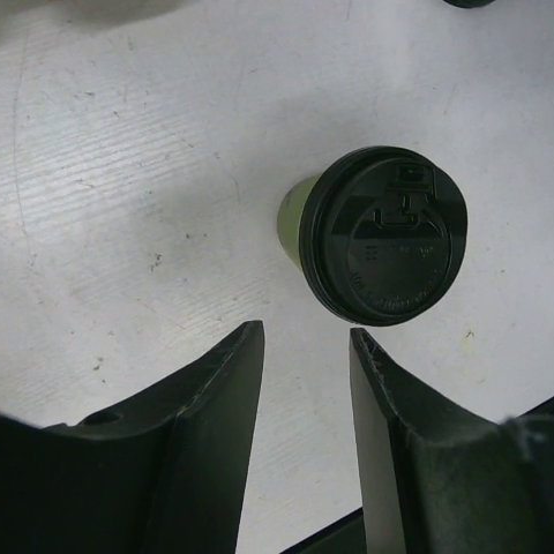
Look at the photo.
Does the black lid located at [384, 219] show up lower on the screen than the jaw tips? No.
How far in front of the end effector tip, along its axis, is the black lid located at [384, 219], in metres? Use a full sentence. Measured along the approach axis, the fingertips are short of the black lid located at [384, 219] by 0.078 metres.
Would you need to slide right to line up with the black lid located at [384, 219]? Yes
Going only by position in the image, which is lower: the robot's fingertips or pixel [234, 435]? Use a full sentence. In the image, pixel [234, 435] appears lower than the robot's fingertips.
